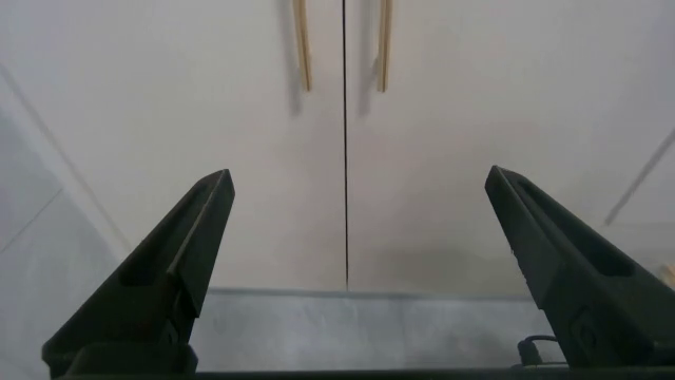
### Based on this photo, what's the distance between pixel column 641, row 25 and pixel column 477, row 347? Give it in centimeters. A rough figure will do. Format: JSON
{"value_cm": 63}

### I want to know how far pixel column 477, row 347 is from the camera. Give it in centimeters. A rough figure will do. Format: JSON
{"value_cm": 72}

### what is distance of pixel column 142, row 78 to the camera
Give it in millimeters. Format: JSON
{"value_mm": 383}

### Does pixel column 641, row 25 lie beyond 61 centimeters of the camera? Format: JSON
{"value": false}

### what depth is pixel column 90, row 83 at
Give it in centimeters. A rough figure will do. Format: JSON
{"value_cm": 39}

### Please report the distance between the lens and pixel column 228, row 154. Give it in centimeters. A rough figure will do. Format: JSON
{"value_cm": 45}

